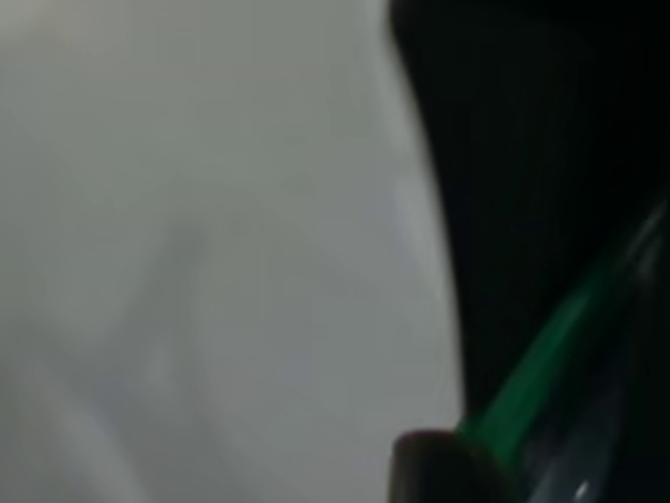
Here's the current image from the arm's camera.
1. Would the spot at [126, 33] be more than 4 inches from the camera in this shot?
Yes
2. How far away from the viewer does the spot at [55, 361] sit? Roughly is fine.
24 centimeters
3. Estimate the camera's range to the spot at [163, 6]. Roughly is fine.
28 centimeters
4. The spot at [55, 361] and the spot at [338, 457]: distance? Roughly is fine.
5 centimeters
